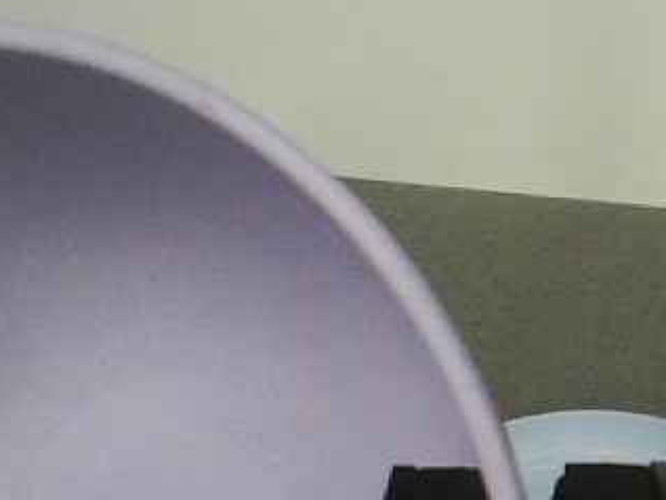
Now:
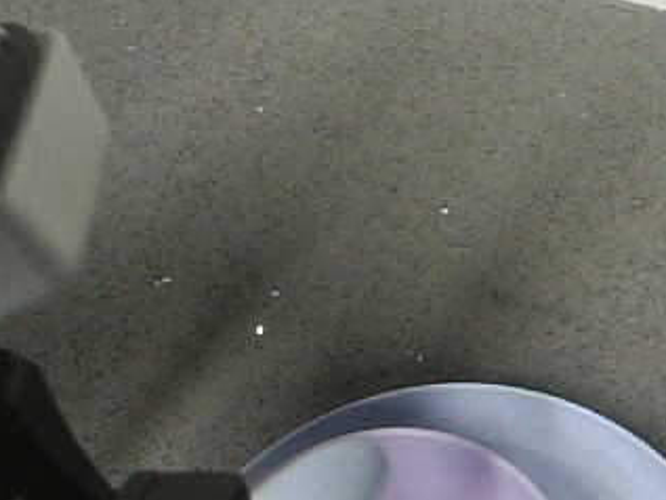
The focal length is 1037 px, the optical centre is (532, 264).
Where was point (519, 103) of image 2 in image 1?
[565, 268]
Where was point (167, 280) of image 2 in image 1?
hidden
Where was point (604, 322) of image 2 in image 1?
[657, 388]
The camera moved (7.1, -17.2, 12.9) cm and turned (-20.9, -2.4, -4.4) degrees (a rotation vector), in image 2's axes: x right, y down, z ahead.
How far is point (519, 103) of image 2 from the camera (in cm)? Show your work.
In image 1: (565, 268)
Lens distortion: small
Corrected for the turn = (565, 268) rotated by (20.9, 2.4, 4.4) degrees = (628, -123)
Disparity in y = -123 − 103 = -226 px
Pixels from centre = -123 − 264 = -387 px
Depth = (focal length × move down − pixels from centre × move ahead) / disparity = (1037 × (-17.2) − (-387) × 12.9) / (-226) = (-17836.4 − (-4992.3)) / (-226) = -12844.1 / (-226) = 56.8 cm
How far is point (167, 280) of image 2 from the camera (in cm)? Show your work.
In image 1: hidden, so can't triangulate
Depth by eye ≈ 50.2 cm
